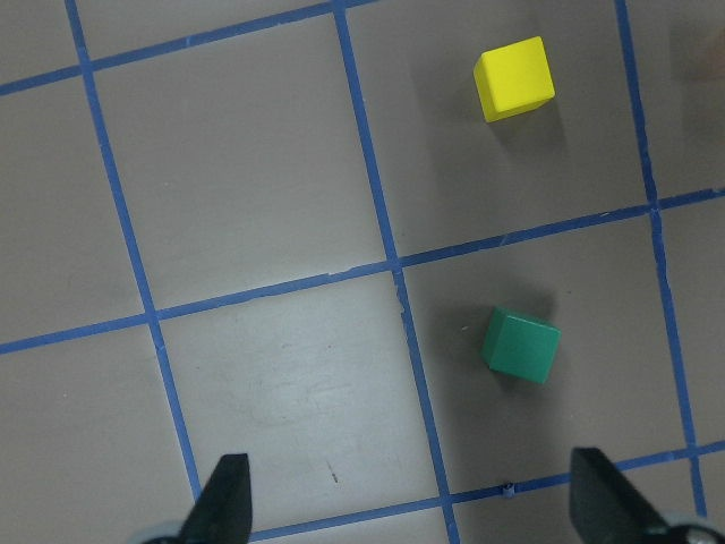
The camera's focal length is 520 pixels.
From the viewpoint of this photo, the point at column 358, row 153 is 19.0 inches away.
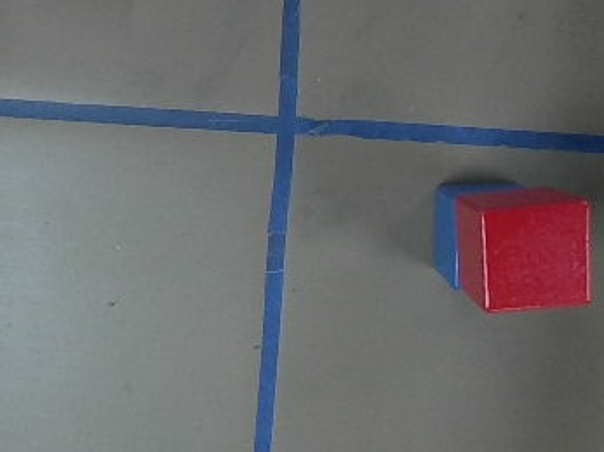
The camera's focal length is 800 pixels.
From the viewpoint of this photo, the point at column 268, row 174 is 17.9 inches away.
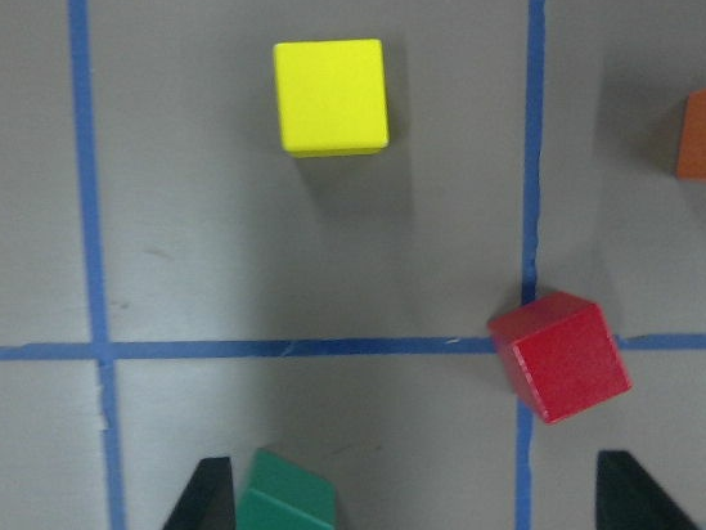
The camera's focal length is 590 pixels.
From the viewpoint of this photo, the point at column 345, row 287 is 15.9 inches away.
